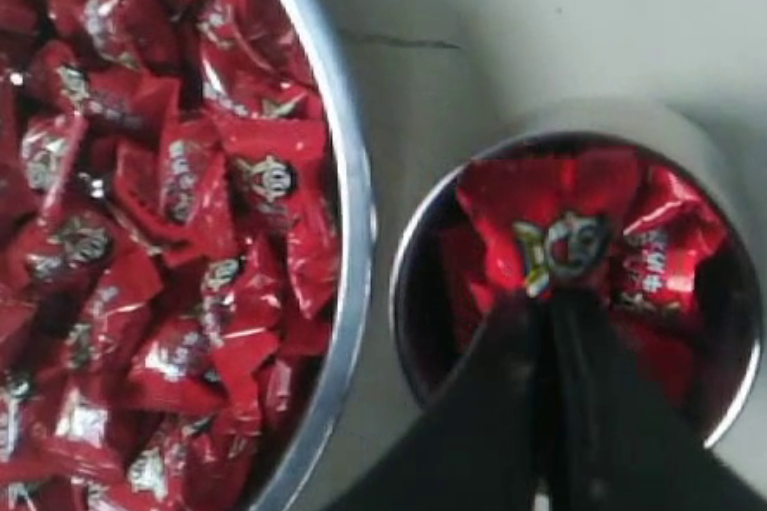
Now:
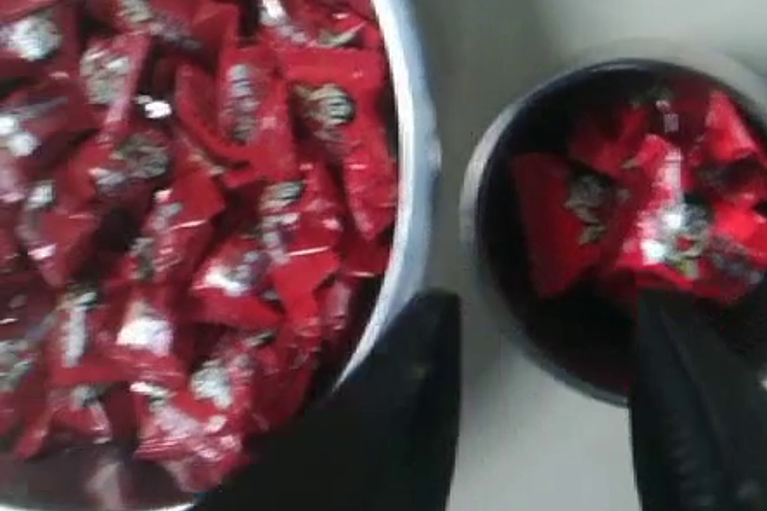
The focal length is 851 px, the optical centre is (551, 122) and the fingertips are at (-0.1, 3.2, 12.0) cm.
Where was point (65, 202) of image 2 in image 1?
[2, 289]
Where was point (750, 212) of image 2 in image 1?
[691, 269]
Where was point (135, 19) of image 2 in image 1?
[75, 99]
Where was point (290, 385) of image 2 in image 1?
[227, 475]
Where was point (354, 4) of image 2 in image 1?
[295, 73]
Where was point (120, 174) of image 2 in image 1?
[57, 258]
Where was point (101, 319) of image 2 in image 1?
[36, 411]
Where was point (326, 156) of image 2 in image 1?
[267, 230]
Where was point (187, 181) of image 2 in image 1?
[125, 263]
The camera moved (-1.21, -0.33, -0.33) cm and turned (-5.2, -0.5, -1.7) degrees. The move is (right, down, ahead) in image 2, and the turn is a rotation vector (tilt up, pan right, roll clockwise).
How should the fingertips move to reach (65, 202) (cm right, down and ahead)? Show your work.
Same point in image 1: (2, 289)
Lens distortion: small
Corrected for the turn = (2, 289) rotated by (5.2, 0.5, 1.7) degrees = (16, 193)
Shift in x = 16 − 65 = -49 px
Pixels from centre = 16 − 551 = -535 px
Depth = (focal length × move right − pixels from centre × move ahead) / shift = (851 × (-1.21) − (-535) × (-0.33)) / (-49) = (-1029.71 − 176.55) / (-49) = -1206.26 / (-49) = 24.6 cm
Right of the camera ≈ -13.8 cm
Down from the camera ≈ 2.3 cm
Offset = (right, down, depth) − fingertips = (-13.8, 2.3, 24.6) − (-0.1, 3.2, 12.0) = (-13.7, -0.9, 12.6) cm
Between the fingers? no
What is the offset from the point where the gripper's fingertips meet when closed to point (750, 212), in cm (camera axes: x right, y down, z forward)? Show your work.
Same point in image 1: (691, 269)
Lens distortion: small
Corrected for the turn = (691, 269) rotated by (5.2, 0.5, 1.7) degrees = (694, 195)
Shift in x = 694 − 750 = -56 px
Pixels from centre = 694 − 551 = 143 px
Depth = (focal length × move right − pixels from centre × move ahead) / shift = (851 × (-1.21) − 143 × (-0.33)) / (-56) = (-1029.71 − (-47.19)) / (-56) = -982.52 / (-56) = 17.5 cm
Right of the camera = (x − centre x) × depth / focal length = (750 − 551) × 17.5 / 851 = 4.1 cm
Down from the camera = (y − centre y) × depth / focal length = (212 − 122) × 17.5 / 851 = 1.9 cm
Offset = (right, down, depth) − fingertips = (4.1, 1.9, 17.5) − (-0.1, 3.2, 12.0) = (4.2, -1.3, 5.5) cm
Between the fingers? no
